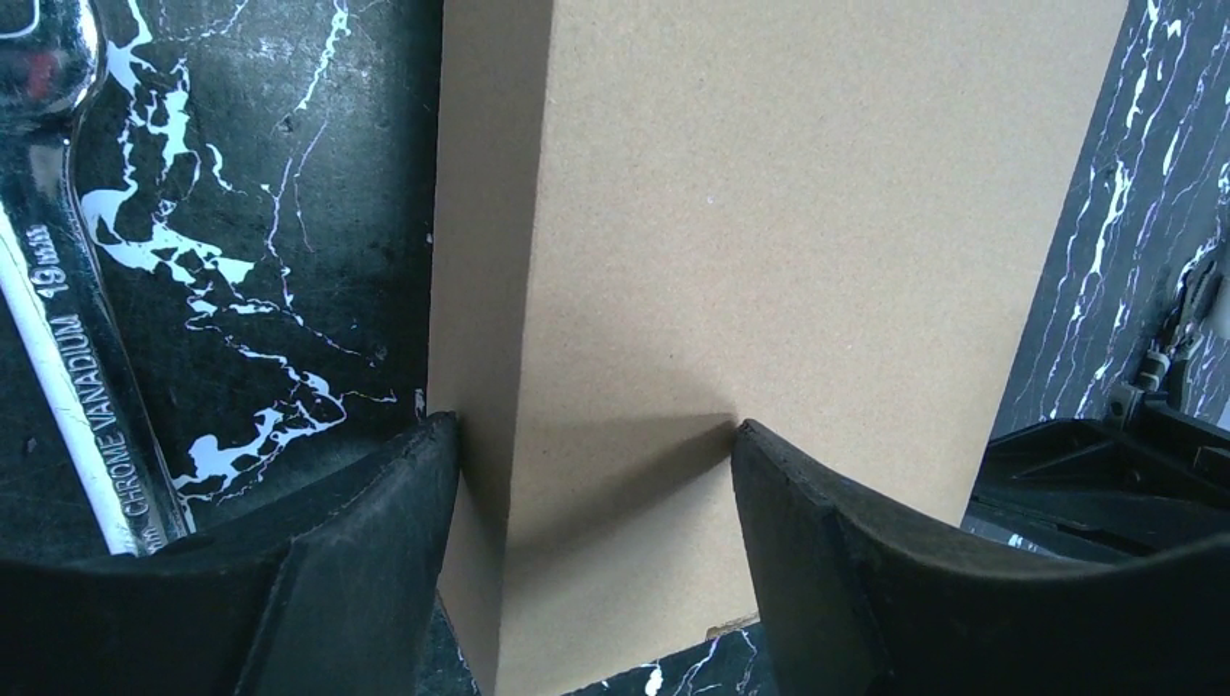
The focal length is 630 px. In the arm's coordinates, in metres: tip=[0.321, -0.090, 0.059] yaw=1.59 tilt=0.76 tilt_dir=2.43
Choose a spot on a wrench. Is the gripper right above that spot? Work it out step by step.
Wrench: pixel (87, 392)
Where the gripper would land: (593, 428)
Error right in the picture ≈ -0.098 m
Error up in the picture ≈ 0.016 m
Picture right, in the arm's axes = (cos(yaw), sin(yaw)) = (cos(1.59), sin(1.59)) = (-0.019, 1.000)
Picture up, in the arm's axes = (-sin(yaw), cos(yaw)) = (-1.000, -0.019)
Move = error right × picture right + error up × picture up = -0.098 × (-0.019, 1.000) + 0.016 × (-1.000, -0.019) = (-0.014, -0.098) m
New position = tip + move = (0.321, -0.090) + (-0.014, -0.098) = (0.307, -0.188) m
Length of the move = √((-0.014)² + (-0.098)²) = 0.099 m
Lined up (within 0.02 m)? 0.099 ≥ 0.02, so no
